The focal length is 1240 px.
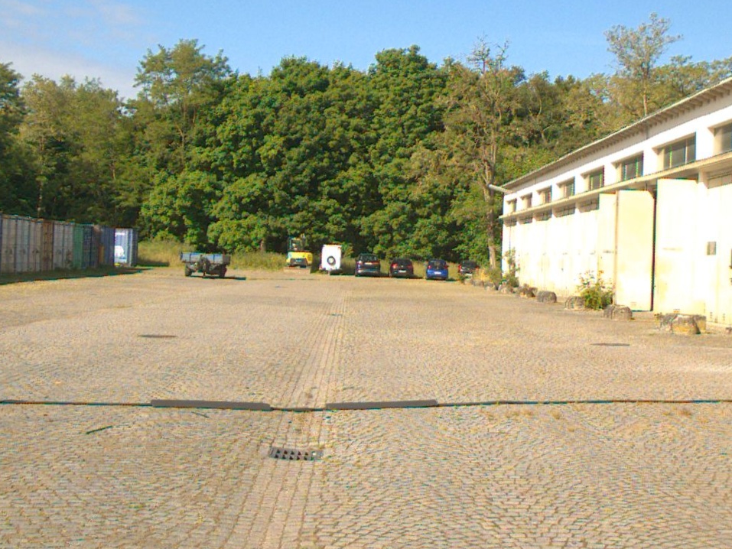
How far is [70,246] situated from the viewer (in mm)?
66727

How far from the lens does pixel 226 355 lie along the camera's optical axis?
1897cm

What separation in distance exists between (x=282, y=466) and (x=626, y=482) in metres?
2.63

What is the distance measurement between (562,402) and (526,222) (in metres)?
52.5

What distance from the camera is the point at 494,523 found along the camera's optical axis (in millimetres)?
7389

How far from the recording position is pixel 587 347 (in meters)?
21.5

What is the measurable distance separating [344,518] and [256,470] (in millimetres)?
1853

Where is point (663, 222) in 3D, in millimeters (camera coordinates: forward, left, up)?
(32555, -7867, 1308)

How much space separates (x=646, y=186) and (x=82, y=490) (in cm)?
3222

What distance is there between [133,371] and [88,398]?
3.00 metres

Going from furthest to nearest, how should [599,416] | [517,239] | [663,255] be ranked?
1. [517,239]
2. [663,255]
3. [599,416]

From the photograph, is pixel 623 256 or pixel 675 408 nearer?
pixel 675 408

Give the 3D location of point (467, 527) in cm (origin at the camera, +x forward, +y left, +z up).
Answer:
(731, -60, -142)

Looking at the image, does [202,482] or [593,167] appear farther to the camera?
[593,167]

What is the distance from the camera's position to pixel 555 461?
9.67m

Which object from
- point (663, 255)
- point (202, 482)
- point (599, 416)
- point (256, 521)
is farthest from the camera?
point (663, 255)

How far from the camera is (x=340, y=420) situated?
12.2 meters

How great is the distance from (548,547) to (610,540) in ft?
1.77

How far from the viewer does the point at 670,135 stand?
35.3 m

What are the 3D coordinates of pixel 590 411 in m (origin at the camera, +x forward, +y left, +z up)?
(12.70, -2.31, -1.35)

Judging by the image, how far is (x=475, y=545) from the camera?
6.77 meters

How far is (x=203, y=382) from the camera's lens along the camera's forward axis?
15.0 metres

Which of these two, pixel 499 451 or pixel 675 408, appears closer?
pixel 499 451
